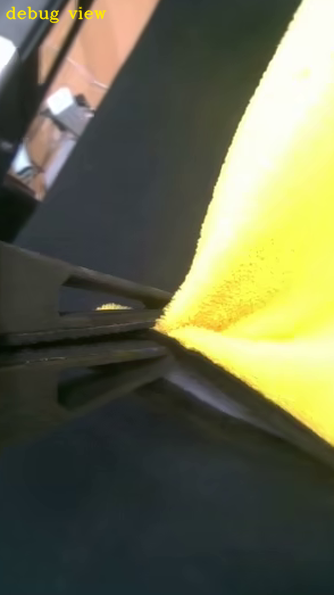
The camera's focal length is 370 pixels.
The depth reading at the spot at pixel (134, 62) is 28 centimetres.
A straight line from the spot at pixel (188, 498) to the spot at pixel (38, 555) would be 10 centimetres long.
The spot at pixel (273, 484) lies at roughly 19 centimetres from the camera.
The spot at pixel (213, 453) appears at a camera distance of 20 centimetres.
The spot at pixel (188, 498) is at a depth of 20 centimetres.
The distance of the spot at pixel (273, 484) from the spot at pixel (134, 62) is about 30 centimetres.
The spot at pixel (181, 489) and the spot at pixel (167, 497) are 1 centimetre apart.
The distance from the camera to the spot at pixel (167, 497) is 20 centimetres.
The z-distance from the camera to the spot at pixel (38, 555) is 22 centimetres.
